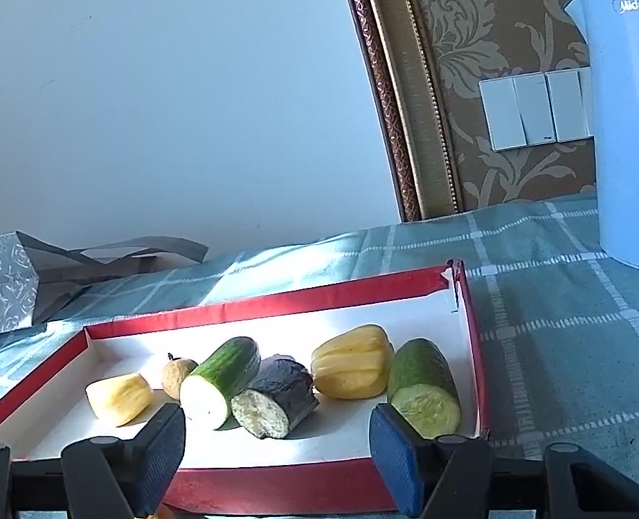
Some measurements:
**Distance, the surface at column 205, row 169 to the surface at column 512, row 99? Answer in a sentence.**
That's roughly 453 mm.

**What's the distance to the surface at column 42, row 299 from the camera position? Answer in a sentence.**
I'd estimate 553 mm.

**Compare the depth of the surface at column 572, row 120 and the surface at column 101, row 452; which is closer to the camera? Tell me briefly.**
Going with the surface at column 101, row 452.

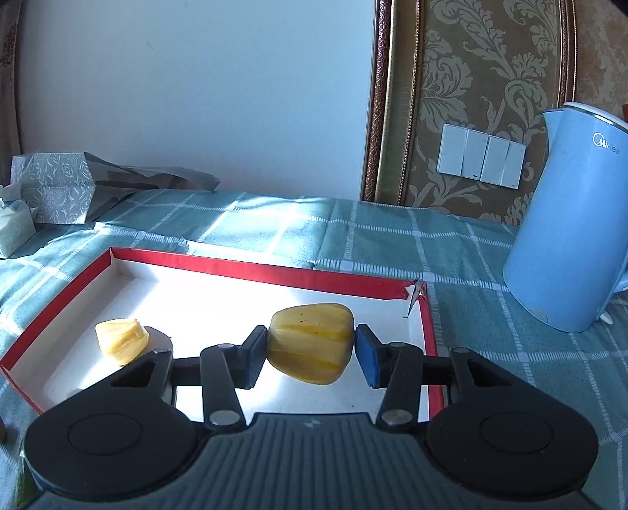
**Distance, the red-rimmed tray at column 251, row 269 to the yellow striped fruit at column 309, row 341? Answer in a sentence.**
That's roughly 143 mm.

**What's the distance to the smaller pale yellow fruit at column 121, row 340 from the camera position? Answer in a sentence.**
I'd estimate 174 mm.

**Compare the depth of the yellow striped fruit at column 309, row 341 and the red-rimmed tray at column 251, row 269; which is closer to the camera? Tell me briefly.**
Going with the yellow striped fruit.

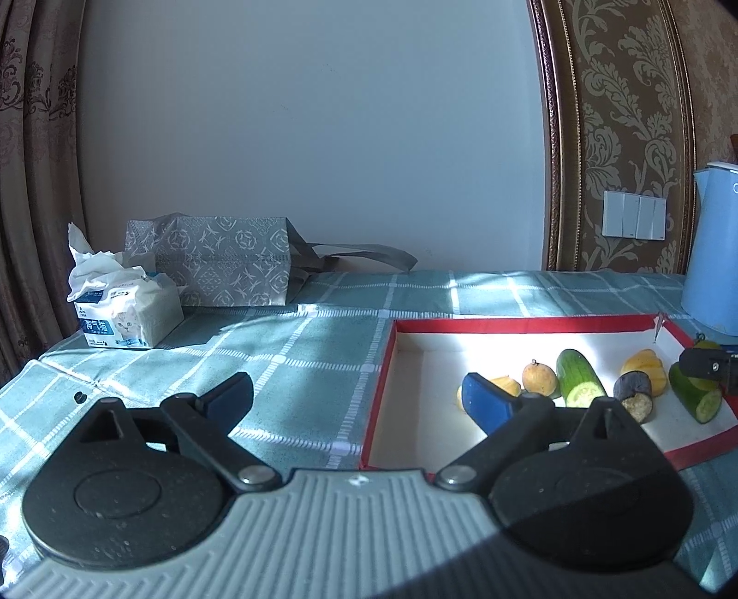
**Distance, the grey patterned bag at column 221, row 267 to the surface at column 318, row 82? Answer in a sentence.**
That's roughly 446 mm.

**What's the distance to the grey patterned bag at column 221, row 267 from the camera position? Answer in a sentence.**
I'd estimate 455 mm.

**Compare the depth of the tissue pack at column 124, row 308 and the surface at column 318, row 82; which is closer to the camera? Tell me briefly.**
Going with the tissue pack at column 124, row 308.

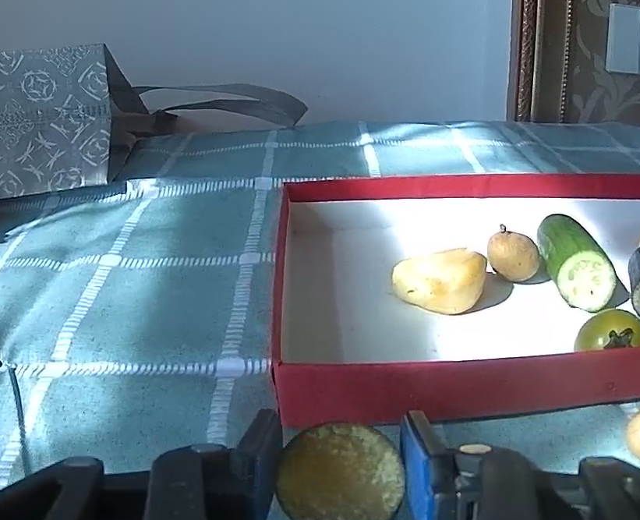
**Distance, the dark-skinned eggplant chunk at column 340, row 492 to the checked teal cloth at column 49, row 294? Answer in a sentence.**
That's roughly 267 mm.

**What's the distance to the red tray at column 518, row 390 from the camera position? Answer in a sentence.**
I'd estimate 216 mm.

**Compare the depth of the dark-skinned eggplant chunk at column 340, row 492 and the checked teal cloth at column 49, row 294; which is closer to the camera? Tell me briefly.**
Going with the dark-skinned eggplant chunk.

